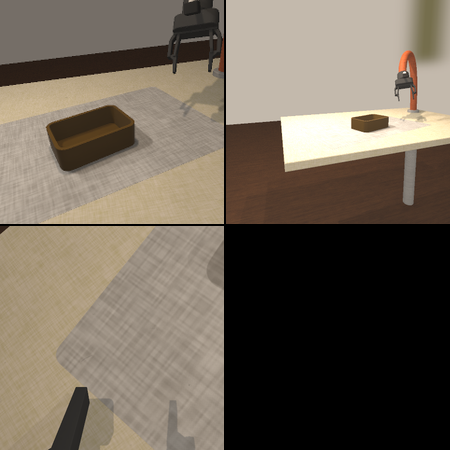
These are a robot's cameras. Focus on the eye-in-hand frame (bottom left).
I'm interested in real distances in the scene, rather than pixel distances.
est. distance the spot at pixel (94, 424) to the spot at pixel (125, 266): 20.0 cm
the spot at pixel (125, 266) camera distance: 29.2 cm
the spot at pixel (197, 346) depth (from camera): 25.2 cm
Euclidean the spot at pixel (93, 431)–the spot at pixel (174, 437): 9.4 cm
3D distance between the spot at pixel (197, 346) and the spot at pixel (192, 226): 15.3 cm
camera depth of the spot at pixel (93, 431): 26.9 cm
